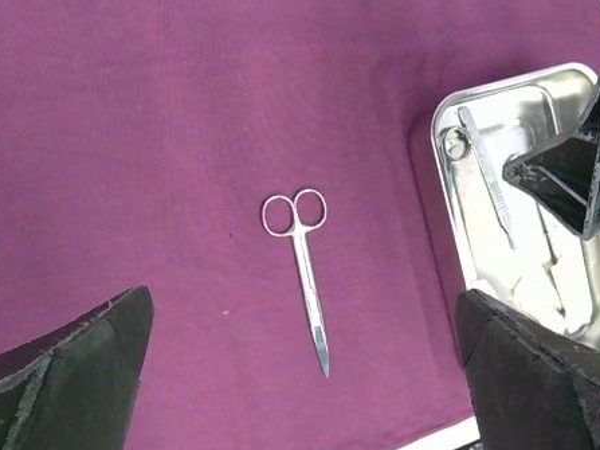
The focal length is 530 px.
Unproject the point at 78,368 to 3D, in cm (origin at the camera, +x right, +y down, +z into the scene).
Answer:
(-4.4, 2.8, 10.3)

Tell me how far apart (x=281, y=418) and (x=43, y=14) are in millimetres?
309

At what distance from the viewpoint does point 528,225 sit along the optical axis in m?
0.438

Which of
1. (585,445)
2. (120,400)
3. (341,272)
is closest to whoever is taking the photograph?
(585,445)

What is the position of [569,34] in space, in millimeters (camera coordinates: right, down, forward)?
(230, -162, 446)

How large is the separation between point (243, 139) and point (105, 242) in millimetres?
114

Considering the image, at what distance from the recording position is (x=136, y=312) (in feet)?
0.452

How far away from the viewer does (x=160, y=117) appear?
343 mm

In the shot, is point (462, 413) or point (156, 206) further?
point (462, 413)

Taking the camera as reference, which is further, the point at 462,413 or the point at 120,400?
the point at 462,413

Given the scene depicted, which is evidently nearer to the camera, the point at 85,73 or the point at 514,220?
the point at 85,73

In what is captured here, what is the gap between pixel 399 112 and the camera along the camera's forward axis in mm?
398

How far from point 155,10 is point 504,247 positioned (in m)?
0.319

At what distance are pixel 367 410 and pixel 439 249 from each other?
0.444 ft

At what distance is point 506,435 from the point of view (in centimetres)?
11.1

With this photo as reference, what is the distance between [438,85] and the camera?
40.7 cm

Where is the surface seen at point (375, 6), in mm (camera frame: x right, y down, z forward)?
(56, -161, 389)

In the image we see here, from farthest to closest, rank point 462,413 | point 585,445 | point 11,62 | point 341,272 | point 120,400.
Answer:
point 462,413 → point 341,272 → point 11,62 → point 120,400 → point 585,445

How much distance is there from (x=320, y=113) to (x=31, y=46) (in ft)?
0.622

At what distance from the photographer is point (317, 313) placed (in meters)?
0.382

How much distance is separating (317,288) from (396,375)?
0.319ft

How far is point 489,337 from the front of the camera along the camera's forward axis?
122mm

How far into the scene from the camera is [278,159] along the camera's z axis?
1.212 feet
